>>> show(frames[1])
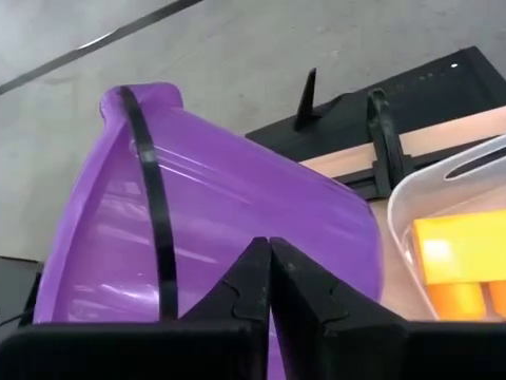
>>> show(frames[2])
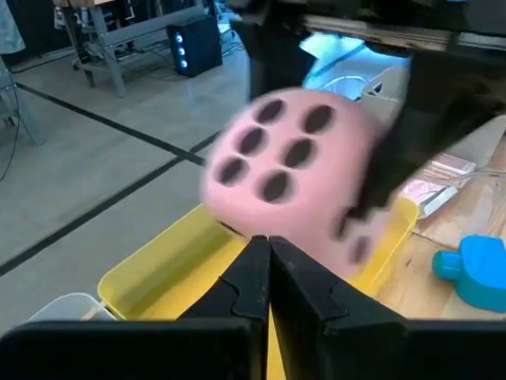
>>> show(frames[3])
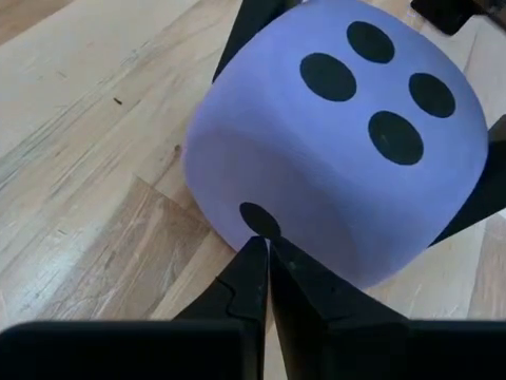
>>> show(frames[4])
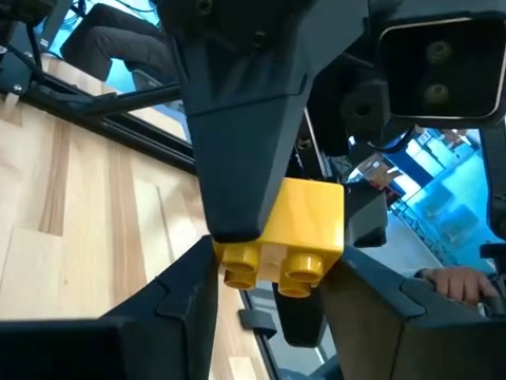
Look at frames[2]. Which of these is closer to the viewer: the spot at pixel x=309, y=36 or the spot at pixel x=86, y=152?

The spot at pixel x=309, y=36

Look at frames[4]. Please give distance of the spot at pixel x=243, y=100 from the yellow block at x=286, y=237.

About 0.04 m

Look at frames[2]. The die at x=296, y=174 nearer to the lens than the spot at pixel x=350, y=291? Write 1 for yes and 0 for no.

0

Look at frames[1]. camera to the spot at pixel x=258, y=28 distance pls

About 1.42 m

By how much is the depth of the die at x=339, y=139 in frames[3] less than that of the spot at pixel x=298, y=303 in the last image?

0.03 m

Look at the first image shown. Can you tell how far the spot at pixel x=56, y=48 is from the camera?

About 1.90 m

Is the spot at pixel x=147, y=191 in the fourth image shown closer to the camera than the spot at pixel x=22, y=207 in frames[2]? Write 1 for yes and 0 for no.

1

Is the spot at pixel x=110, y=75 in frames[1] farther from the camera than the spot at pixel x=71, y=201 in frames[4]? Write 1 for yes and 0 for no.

1

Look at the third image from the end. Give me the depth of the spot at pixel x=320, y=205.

About 0.14 m

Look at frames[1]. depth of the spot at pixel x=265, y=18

About 1.42 m

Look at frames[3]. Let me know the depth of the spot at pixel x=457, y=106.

About 0.11 m

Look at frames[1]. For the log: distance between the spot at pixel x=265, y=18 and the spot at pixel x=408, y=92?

About 1.02 m

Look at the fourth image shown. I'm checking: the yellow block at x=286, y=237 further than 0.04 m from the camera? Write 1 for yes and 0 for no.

1

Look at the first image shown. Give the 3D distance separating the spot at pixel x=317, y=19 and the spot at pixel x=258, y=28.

About 0.25 m

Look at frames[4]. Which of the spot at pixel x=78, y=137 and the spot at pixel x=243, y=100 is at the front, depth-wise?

The spot at pixel x=243, y=100

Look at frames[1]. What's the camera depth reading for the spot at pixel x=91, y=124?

About 1.61 m

